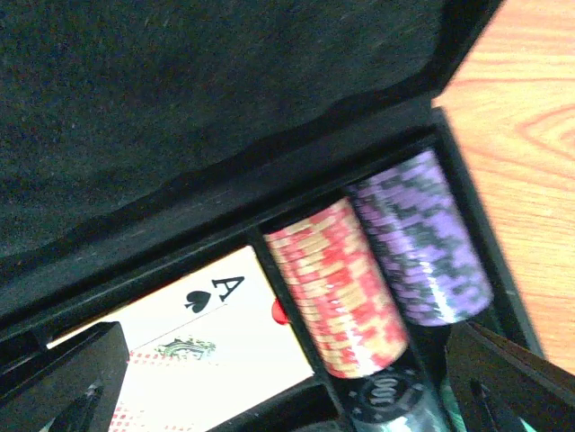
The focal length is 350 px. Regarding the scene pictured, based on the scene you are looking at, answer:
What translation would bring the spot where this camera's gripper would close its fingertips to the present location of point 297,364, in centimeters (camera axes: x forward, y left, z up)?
(6.7, -0.6, -3.4)

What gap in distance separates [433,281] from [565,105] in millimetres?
149

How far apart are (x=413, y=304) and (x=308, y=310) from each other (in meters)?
0.047

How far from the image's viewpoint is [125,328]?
0.488 ft

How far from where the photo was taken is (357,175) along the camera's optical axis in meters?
0.155

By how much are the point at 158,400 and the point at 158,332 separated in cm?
3.1

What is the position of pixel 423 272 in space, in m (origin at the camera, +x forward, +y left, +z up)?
(0.151, -0.060, -0.023)

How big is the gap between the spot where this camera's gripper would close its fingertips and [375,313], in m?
0.066

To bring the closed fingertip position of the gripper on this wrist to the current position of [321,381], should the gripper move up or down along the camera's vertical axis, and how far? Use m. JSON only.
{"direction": "down", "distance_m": 0.043}

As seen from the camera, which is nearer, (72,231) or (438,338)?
(72,231)

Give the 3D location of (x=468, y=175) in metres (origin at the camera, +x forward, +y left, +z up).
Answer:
(0.164, -0.087, 0.020)

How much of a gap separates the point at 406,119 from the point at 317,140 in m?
0.042

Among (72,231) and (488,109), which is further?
(488,109)

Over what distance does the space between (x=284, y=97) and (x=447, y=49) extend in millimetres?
67

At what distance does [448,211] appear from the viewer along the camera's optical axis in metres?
0.151

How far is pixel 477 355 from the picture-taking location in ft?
0.262

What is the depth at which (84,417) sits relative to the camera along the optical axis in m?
0.080

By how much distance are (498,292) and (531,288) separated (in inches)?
2.25

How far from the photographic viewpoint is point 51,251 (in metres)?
0.133

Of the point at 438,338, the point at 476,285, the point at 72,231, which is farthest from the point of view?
the point at 438,338

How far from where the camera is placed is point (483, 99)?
0.199 metres

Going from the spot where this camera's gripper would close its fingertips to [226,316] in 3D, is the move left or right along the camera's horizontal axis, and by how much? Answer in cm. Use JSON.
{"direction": "left", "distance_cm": 2.6}

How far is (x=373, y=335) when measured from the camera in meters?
0.148

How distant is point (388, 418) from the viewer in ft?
0.494

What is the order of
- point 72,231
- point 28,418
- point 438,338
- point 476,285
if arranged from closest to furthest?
point 28,418, point 72,231, point 476,285, point 438,338

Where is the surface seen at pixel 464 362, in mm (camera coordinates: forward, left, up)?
(86, -44, -36)
